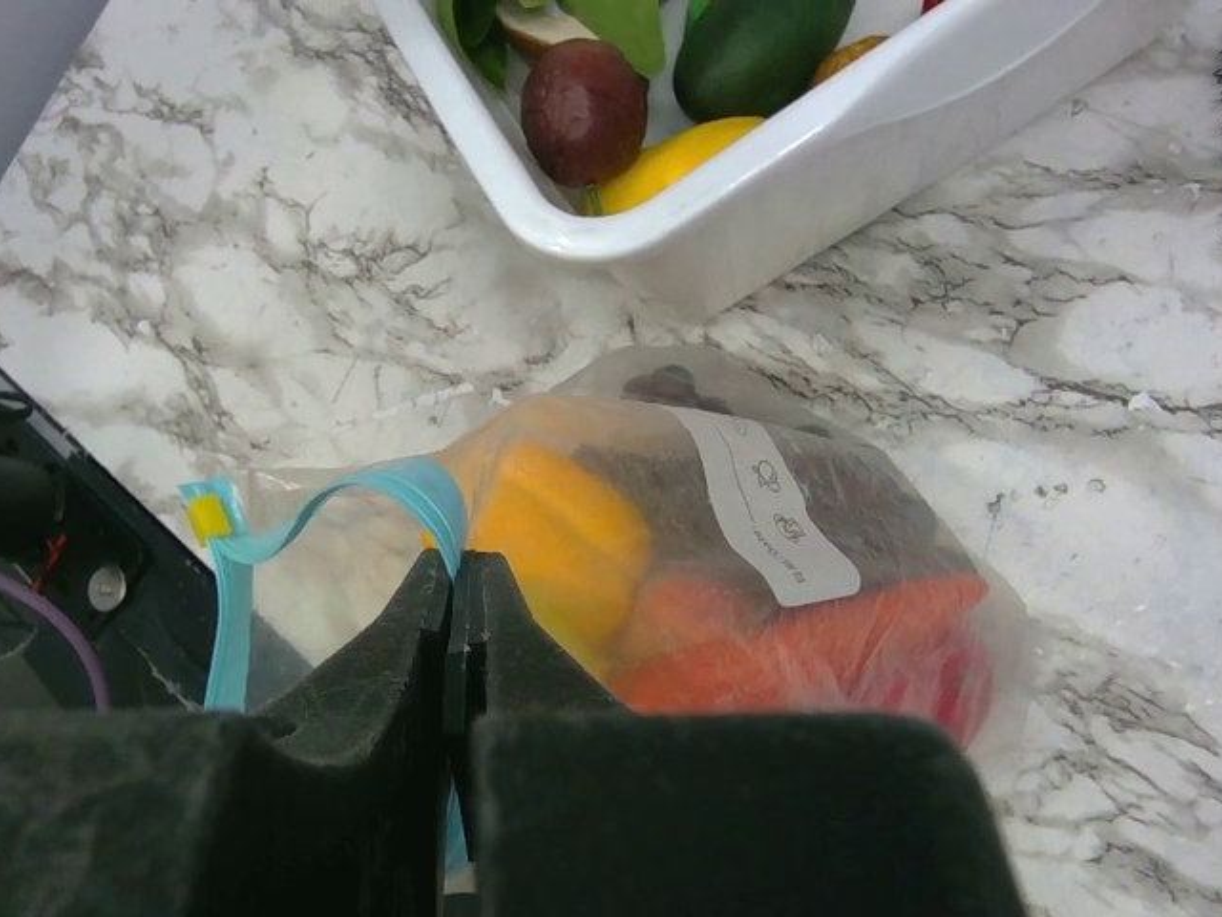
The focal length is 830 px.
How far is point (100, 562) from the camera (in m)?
0.514
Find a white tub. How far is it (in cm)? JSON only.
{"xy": [991, 58], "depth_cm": 25.5}
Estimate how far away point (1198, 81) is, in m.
0.337
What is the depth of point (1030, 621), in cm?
32.2
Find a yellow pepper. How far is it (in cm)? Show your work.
Pixel: (688, 142)
Edges: (599, 206), (729, 119)
Size in the image = sqrt((729 - 599)^2 + (206 - 119)^2) = 156 px
True size ≈ 6.6 cm
Distance = focal length * true size / size in the image = 830 * 6.6 / 156 = 35.1 cm
